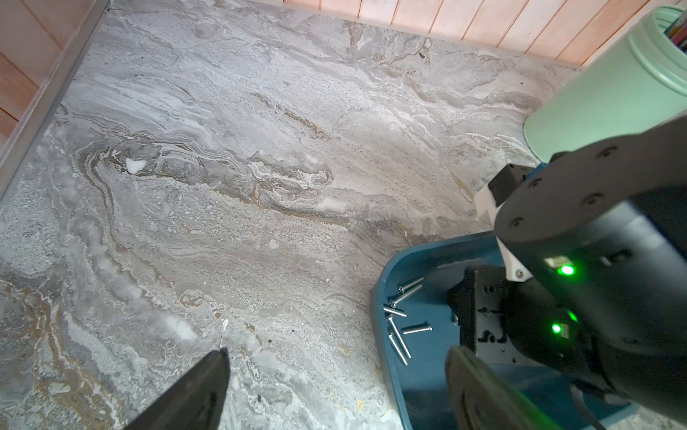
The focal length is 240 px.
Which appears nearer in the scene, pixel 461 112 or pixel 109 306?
pixel 109 306

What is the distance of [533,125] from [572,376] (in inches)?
13.91

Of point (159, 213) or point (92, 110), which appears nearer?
point (159, 213)

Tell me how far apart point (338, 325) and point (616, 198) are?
0.716ft

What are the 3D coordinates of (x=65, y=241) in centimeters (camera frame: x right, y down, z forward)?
(-26.6, 2.0, 23.5)

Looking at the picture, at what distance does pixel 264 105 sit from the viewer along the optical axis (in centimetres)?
32.1

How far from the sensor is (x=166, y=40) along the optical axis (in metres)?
0.33

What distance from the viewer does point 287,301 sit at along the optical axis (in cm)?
24.8

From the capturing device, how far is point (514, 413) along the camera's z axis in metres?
0.06

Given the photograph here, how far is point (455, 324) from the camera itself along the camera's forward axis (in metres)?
0.26

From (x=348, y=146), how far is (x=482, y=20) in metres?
0.36

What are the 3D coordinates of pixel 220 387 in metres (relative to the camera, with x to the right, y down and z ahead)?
(-0.043, 0.057, 0.088)

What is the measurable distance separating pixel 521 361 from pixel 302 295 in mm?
187

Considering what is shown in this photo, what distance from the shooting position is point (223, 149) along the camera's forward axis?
29.2 centimetres

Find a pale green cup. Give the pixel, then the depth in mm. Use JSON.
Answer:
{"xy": [614, 92], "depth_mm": 277}

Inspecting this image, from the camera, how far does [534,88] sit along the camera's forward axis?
16.45 inches

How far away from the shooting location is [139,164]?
0.27 meters

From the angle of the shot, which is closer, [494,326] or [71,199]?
[494,326]
